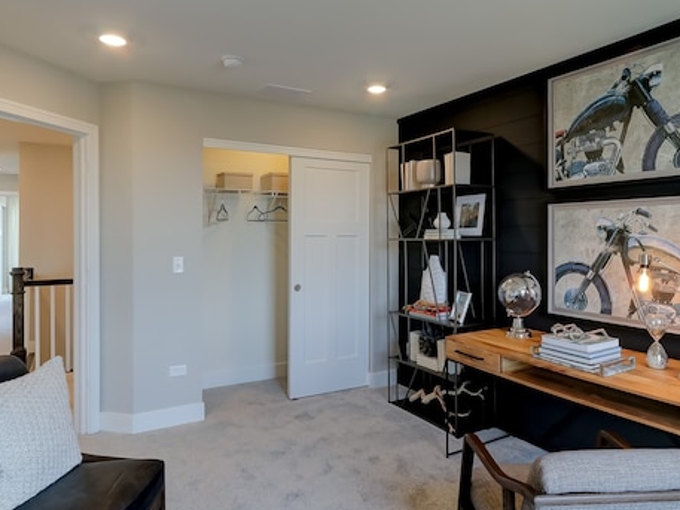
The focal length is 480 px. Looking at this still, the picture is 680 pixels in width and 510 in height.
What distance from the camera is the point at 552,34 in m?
2.46

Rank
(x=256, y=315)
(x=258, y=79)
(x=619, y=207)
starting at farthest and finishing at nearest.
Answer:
(x=256, y=315) → (x=258, y=79) → (x=619, y=207)

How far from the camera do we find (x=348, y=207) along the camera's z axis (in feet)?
13.8

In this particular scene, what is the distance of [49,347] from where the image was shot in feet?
16.0

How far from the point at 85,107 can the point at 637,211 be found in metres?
3.48

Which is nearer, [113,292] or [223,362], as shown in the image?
[113,292]

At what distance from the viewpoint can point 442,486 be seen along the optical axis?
2.60m

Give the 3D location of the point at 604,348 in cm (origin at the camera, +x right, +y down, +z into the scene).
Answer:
(126, 44, 226)

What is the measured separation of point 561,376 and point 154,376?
8.74 feet

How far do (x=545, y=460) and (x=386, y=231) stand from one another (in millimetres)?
3074

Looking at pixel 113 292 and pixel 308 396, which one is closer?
pixel 113 292

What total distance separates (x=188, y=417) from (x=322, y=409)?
39.2 inches

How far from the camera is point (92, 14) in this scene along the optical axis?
2.29 meters

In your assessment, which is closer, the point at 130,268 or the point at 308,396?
the point at 130,268

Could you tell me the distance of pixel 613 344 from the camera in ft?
7.52

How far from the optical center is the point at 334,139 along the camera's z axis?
4.07 metres

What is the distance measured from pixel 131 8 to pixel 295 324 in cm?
256

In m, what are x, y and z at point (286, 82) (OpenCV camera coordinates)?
(-0.37, -1.19, 3.28)

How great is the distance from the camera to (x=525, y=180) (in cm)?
315

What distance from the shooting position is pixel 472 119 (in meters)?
3.59

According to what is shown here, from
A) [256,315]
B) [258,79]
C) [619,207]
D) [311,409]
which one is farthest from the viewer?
[256,315]

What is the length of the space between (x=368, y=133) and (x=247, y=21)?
2.01 meters

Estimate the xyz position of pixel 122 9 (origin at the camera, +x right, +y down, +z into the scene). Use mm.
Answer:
(-1016, -1151, 2235)
